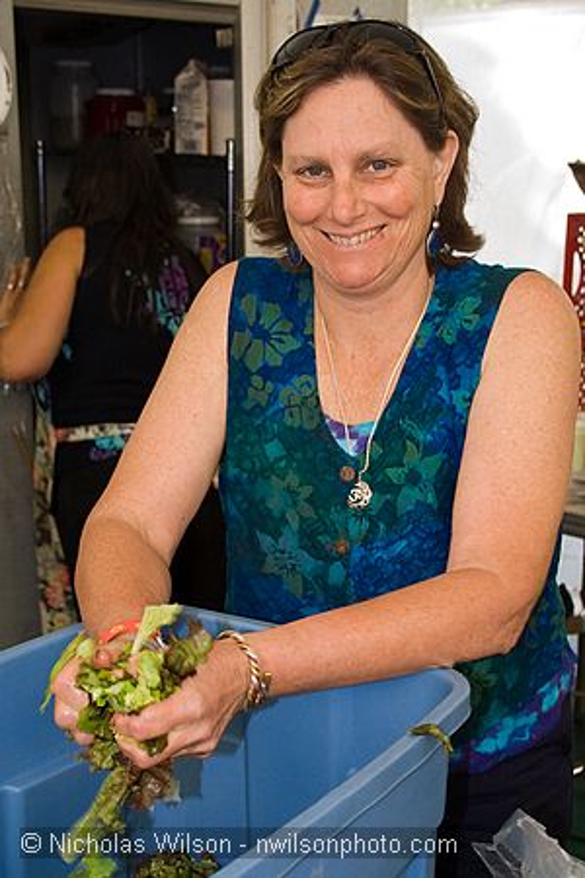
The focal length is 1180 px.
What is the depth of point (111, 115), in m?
3.986
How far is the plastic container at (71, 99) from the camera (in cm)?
409.4
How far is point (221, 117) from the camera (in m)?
3.641
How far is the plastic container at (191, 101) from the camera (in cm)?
367.0
